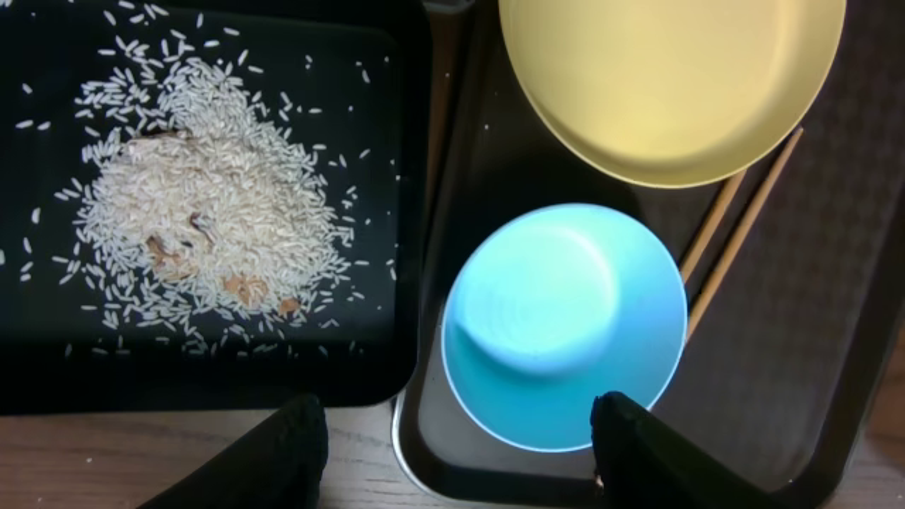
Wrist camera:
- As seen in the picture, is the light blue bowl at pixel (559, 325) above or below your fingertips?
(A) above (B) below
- A
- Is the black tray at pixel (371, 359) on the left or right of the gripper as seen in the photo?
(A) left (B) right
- A
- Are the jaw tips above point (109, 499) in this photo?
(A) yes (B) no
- A
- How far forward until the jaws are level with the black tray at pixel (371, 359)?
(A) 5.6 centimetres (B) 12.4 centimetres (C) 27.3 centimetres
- B
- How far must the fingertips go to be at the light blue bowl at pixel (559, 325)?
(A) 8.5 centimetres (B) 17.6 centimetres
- B
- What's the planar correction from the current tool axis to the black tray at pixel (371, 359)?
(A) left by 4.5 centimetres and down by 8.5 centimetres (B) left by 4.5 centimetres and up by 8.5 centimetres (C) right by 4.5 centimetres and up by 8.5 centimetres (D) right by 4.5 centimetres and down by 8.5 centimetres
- A
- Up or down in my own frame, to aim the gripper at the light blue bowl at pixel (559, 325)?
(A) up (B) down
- B
